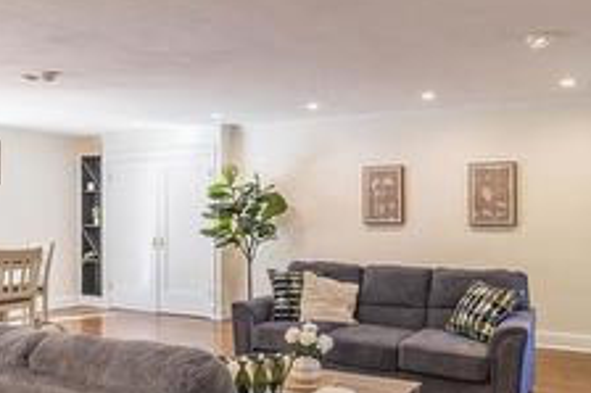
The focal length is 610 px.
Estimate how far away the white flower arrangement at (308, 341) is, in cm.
330.1
